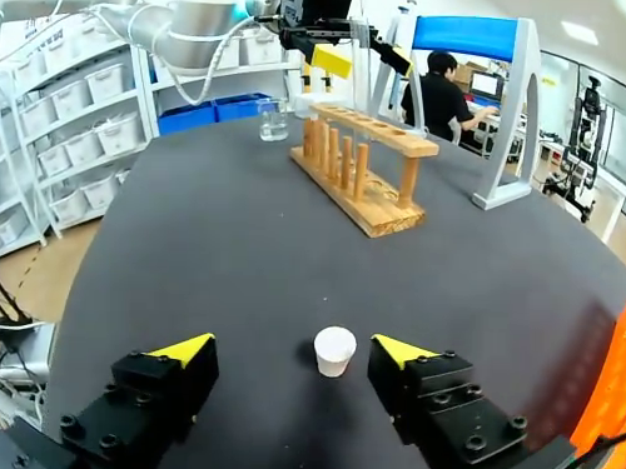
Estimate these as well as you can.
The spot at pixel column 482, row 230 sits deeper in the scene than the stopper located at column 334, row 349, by 13 centimeters.
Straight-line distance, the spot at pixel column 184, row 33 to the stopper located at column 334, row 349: 46 centimeters.
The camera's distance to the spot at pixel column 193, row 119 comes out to 156 centimeters.
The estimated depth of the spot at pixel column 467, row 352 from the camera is 14 centimeters.
